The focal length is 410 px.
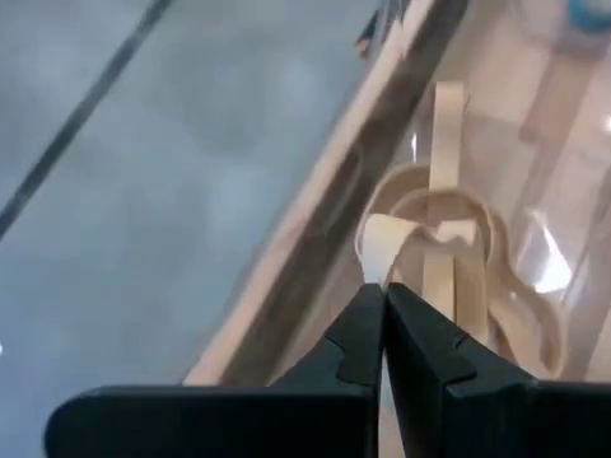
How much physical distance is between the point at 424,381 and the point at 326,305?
0.176 m

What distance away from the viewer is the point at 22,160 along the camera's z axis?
1.568m

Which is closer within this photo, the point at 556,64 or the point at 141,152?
the point at 556,64

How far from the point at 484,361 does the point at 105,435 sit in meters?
0.052

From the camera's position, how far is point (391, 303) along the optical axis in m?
0.091

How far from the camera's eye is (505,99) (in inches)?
10.06

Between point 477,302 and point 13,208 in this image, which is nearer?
point 477,302

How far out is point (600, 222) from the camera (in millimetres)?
218

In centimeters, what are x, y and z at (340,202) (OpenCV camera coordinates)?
(2.1, -1.5, 24.6)

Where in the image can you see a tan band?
(376, 242)

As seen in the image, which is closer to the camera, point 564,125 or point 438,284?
point 438,284

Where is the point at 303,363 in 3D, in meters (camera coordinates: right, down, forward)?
(0.000, 0.021, 0.065)

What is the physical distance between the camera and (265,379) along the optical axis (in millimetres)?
232

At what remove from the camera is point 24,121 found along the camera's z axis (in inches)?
64.22

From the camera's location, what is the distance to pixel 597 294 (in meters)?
0.207

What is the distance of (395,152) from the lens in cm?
25.0

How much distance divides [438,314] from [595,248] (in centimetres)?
18.9

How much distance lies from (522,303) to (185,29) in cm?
155.0
